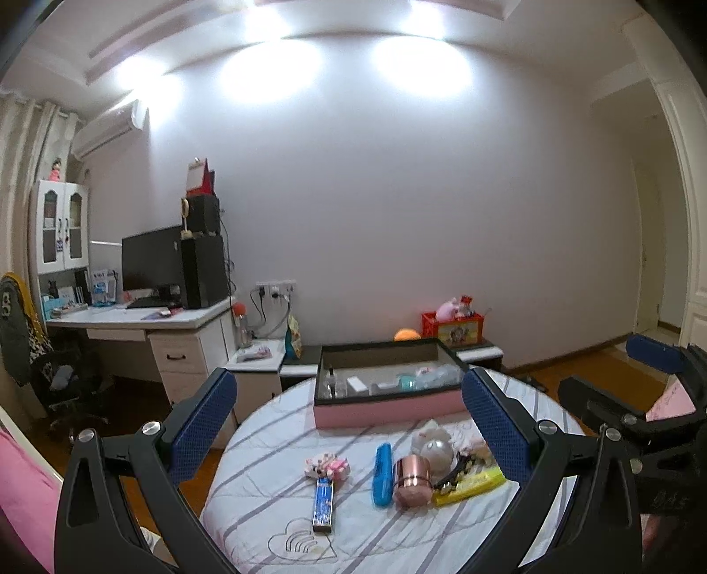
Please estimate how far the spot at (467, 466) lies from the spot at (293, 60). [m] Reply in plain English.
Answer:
A straight line from the spot at (467, 466) to the spot at (293, 60) would be 2.09 metres long.
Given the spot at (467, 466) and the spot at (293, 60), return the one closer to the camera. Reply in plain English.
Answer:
Looking at the spot at (467, 466) and the spot at (293, 60), the camera sits closer to the spot at (467, 466).
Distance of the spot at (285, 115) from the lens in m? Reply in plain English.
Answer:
The distance between the lens and the spot at (285, 115) is 1.37 metres.
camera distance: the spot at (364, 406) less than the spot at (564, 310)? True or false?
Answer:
True.
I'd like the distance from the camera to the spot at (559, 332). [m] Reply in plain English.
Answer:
The distance from the camera to the spot at (559, 332) is 1.66 metres.
